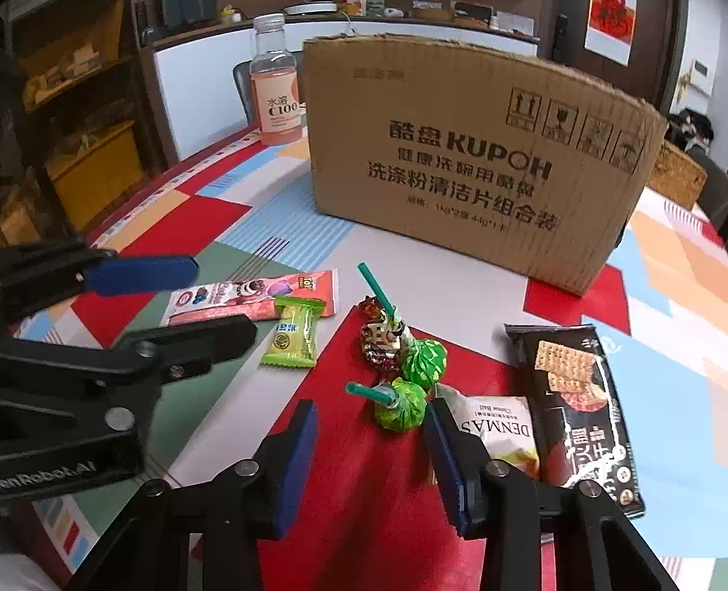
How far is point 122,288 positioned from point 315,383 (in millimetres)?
111

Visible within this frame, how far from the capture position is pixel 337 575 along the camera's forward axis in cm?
10.1

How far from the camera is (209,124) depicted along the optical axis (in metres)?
0.886

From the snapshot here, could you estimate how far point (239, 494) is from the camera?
0.063m

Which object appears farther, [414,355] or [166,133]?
[166,133]

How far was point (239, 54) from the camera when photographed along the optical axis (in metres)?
0.830

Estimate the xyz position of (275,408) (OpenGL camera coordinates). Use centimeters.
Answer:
(-4.7, -5.9, -15.9)

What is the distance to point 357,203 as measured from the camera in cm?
24.7

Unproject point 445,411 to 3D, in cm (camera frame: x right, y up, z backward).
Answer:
(2.8, -4.0, -10.4)

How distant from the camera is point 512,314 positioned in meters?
0.199

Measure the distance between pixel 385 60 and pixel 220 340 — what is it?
6.80 inches

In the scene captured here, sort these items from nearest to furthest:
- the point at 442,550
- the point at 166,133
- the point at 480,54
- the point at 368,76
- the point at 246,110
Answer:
the point at 442,550
the point at 480,54
the point at 368,76
the point at 246,110
the point at 166,133

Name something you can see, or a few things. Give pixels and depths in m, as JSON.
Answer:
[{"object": "green candy packet", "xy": [294, 339], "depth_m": 0.175}, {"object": "black cracker pack", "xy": [582, 410], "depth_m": 0.124}, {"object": "long pink packet", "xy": [256, 299], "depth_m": 0.196}, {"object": "cardboard box", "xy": [477, 168], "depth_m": 0.180}, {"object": "pink drink bottle", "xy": [275, 89], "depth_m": 0.349}]

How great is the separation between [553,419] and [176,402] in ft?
0.660

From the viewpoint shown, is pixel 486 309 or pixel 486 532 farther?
pixel 486 309

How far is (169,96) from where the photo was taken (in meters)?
0.703

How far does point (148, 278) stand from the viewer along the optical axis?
128mm

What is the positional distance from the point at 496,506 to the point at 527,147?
0.176 metres
